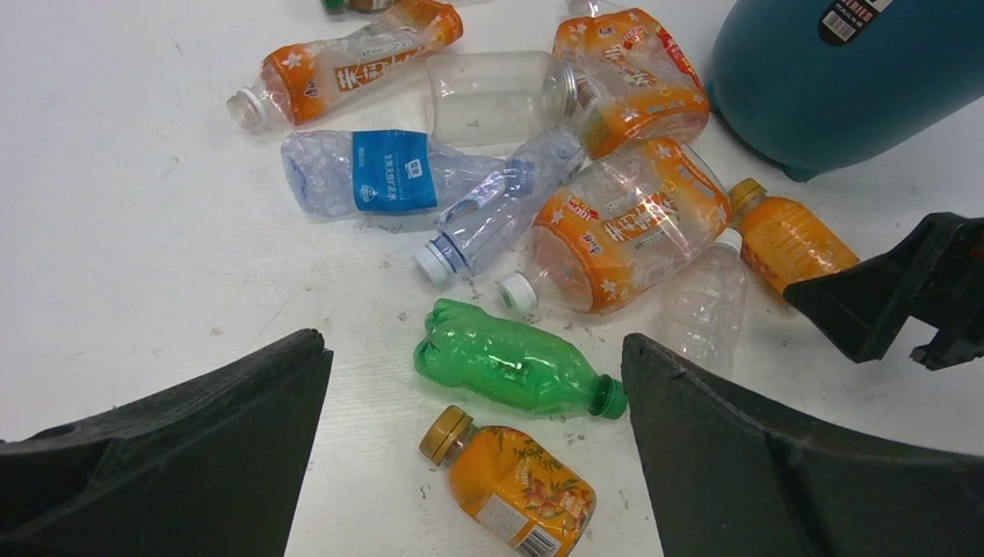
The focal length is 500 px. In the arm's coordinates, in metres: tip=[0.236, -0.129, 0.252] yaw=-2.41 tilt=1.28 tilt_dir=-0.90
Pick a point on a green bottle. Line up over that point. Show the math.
Green bottle: pixel (483, 353)
Spot straight below the gripper: (422, 429)
Error right in the picture ≈ 0.037 m
Error up in the picture ≈ 0.045 m
Picture right, in the arm's axes = (cos(yaw), sin(yaw)) = (cos(-2.41), sin(-2.41)) = (-0.744, -0.668)
Picture up, in the arm's axes = (-sin(yaw), cos(yaw)) = (0.668, -0.744)
Move = error right × picture right + error up × picture up = 0.037 × (-0.744, -0.668) + 0.045 × (0.668, -0.744) = (0.003, -0.058) m
New position = tip + move = (0.236, -0.129) + (0.003, -0.058) = (0.239, -0.187) m
Length of the move = √(0.003² + (-0.058)²) = 0.058 m
Lined up before the move (within 0.02 m)? 0.058 ≥ 0.02, so no
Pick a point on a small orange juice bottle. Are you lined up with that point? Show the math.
Small orange juice bottle: pixel (518, 490)
Spot straight below the gripper: (422, 429)
Error right in the picture ≈ 0.060 m
Error up in the picture ≈ -0.041 m
Picture right, in the arm's axes = (cos(yaw), sin(yaw)) = (cos(-2.41), sin(-2.41)) = (-0.744, -0.668)
Picture up, in the arm's axes = (-sin(yaw), cos(yaw)) = (0.668, -0.744)
Move = error right × picture right + error up × picture up = 0.060 × (-0.744, -0.668) + (-0.041) × (0.668, -0.744) = (-0.072, -0.010) m
New position = tip + move = (0.236, -0.129) + (-0.072, -0.010) = (0.164, -0.139) m
Length of the move = √((-0.072)² + (-0.010)²) = 0.073 m
Lined up (within 0.02 m)? 0.073 ≥ 0.02, so no
